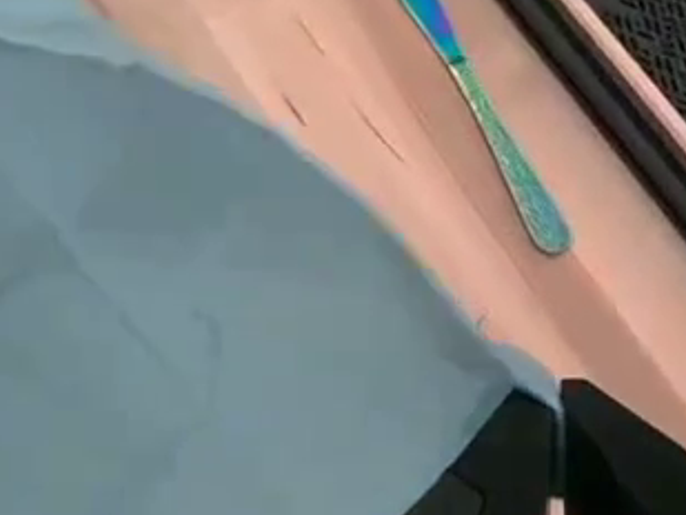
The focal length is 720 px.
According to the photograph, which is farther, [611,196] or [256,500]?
[611,196]

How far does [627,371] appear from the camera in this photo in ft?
1.05

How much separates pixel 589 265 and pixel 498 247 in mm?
46

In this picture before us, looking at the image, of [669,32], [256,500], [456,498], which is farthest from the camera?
[669,32]

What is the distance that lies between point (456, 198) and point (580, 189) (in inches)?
2.53

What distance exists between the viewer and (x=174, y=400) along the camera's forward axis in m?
0.31

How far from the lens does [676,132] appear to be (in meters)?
0.34

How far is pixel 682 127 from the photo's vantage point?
0.36 m

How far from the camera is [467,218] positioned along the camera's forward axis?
13.97 inches

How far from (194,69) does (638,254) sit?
0.812ft

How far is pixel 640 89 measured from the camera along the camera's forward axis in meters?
0.35

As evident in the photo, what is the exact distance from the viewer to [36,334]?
1.090 feet

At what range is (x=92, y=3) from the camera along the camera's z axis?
41.7 cm

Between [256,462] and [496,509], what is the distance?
0.24 m

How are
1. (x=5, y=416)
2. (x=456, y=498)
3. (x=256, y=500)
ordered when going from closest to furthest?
(x=456, y=498) < (x=256, y=500) < (x=5, y=416)

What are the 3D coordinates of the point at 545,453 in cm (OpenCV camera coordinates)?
(2.2, 2.1, 7.5)

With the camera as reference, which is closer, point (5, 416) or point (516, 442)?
point (516, 442)

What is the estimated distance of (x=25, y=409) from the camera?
12.75 inches

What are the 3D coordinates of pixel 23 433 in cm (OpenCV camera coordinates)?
(-12.8, 7.3, 32.1)

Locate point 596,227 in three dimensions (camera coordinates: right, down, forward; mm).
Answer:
(127, -15, 347)

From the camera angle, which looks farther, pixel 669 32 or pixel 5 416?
pixel 669 32

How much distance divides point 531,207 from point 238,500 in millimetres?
191

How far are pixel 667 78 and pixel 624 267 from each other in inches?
13.91
